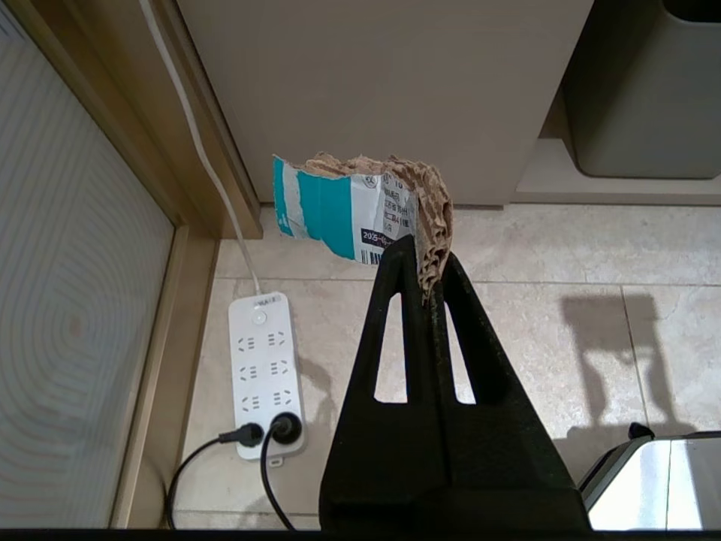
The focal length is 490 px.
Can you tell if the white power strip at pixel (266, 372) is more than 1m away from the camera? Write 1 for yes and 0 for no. 0
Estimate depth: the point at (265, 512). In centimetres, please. 64
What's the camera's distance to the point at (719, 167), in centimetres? 73
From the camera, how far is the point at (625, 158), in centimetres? 73
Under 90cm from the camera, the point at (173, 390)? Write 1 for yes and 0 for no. 1
